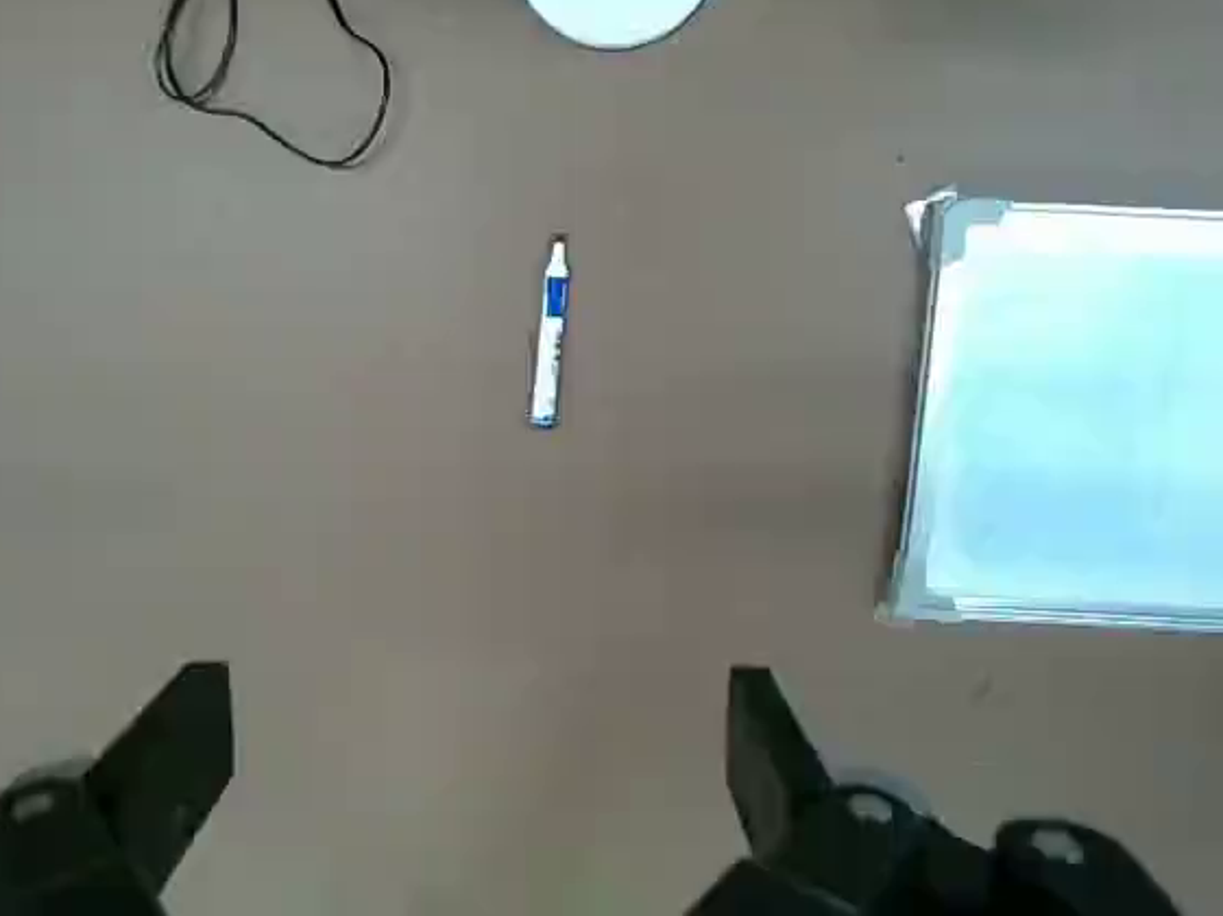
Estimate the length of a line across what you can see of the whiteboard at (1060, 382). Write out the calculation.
Physical span ~ 29.1 cm
Edges: (1051, 622), (1068, 206)
Span in the image = sqrt((1068 - 1051)**2 + (622 - 206)**2) = 416 px
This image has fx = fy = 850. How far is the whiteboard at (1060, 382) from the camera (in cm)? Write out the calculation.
Depth = focal length * physical span / span in the image = 850 * 29.1 / 416 = 59.5 cm
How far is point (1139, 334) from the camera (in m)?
0.574
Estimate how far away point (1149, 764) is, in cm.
62.5
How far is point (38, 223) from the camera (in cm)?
60.8
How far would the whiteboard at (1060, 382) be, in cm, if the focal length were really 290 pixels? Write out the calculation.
Depth = focal length * physical span / span in the image = 290 * 29.1 / 416 = 20.3 cm
